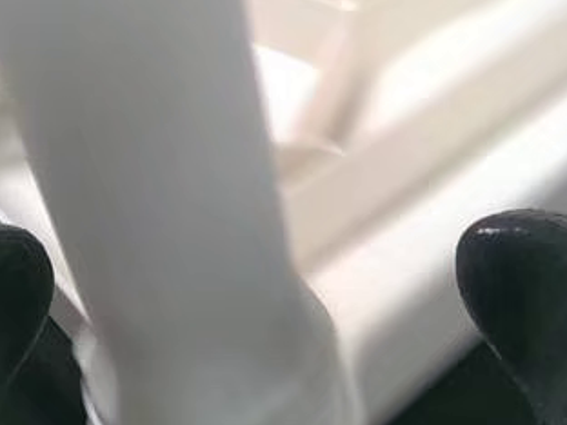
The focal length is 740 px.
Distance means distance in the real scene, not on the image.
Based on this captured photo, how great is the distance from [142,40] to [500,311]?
55 mm

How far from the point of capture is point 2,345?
8.7cm

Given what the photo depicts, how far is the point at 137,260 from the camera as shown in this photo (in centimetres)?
10.2

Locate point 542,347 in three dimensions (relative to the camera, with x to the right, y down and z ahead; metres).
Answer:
(0.028, 0.015, 0.086)

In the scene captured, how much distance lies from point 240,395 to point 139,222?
0.117 feet

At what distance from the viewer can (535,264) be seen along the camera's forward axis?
89mm

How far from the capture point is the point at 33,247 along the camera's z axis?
0.091m

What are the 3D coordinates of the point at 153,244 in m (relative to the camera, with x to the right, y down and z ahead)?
(-0.018, 0.004, 0.101)

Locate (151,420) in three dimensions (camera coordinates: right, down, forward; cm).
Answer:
(-2.1, 3.4, 11.9)

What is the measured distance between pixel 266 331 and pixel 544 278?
0.043 metres

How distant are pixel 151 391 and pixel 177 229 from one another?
31 millimetres

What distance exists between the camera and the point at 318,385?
125 mm

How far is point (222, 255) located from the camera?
10.4 centimetres

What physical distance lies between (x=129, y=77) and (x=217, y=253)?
28 mm

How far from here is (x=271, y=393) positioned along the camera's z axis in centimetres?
12.0

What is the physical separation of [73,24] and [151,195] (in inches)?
1.00

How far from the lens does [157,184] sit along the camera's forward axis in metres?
0.097

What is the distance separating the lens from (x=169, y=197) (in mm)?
99
